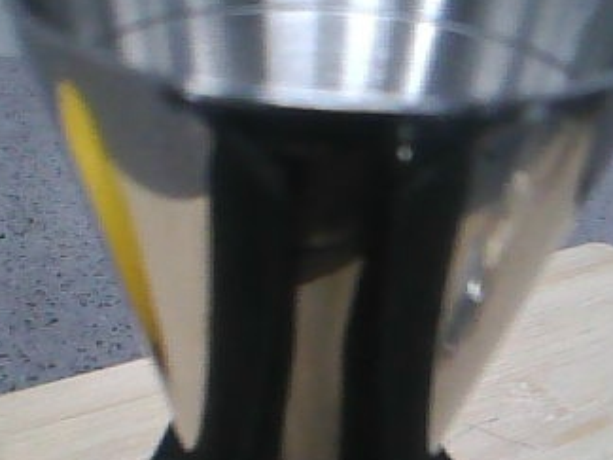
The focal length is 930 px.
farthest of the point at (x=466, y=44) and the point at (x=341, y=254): the point at (x=466, y=44)
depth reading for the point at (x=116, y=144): 6.4 centimeters
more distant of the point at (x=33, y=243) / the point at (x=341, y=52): the point at (x=33, y=243)
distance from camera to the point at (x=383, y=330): 6.7 centimeters
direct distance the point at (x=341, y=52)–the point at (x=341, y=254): 5.4 centimeters
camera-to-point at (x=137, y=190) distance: 6.5 centimeters
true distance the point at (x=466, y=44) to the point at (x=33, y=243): 29.6 centimeters
